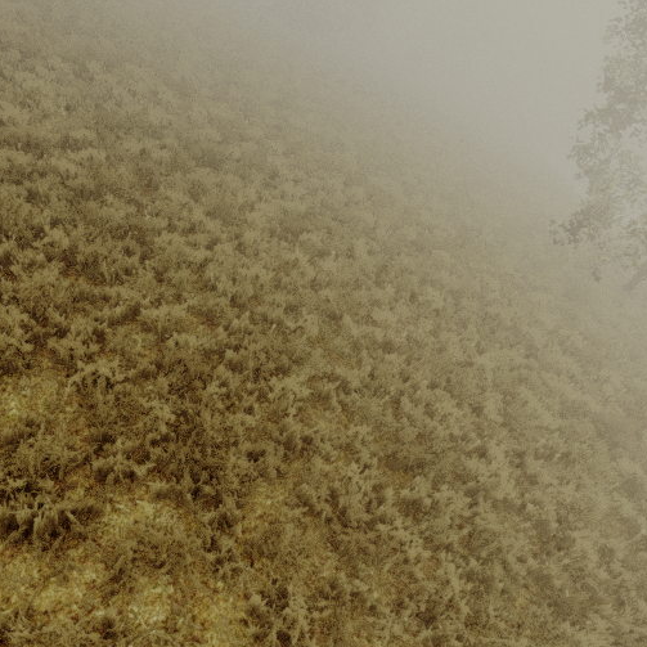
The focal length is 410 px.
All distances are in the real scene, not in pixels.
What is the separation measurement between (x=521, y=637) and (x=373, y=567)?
1.60 metres

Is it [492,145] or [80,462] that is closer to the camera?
[80,462]

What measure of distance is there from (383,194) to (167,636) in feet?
42.6

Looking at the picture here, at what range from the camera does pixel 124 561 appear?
349cm

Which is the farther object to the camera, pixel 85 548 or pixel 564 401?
pixel 564 401

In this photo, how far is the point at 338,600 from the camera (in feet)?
14.0

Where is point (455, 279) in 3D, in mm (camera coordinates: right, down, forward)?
(3285, -1081, 10231)

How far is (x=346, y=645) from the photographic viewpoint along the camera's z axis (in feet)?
12.4

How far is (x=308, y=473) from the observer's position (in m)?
4.90

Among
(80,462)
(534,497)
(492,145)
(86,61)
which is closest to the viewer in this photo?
(80,462)

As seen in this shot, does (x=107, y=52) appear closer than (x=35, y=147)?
No

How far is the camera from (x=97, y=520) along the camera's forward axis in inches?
157

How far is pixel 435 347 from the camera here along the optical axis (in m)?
7.92

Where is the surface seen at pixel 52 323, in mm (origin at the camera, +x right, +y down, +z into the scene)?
(-3428, 2, 5184)

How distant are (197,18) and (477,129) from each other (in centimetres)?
2799

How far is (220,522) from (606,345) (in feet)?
35.2

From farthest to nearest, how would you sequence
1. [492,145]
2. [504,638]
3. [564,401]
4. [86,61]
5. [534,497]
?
1. [492,145]
2. [86,61]
3. [564,401]
4. [534,497]
5. [504,638]

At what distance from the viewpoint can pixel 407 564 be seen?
15.9 feet

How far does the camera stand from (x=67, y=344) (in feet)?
15.5

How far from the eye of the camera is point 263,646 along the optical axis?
3.75 meters

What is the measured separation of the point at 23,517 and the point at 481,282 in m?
11.2
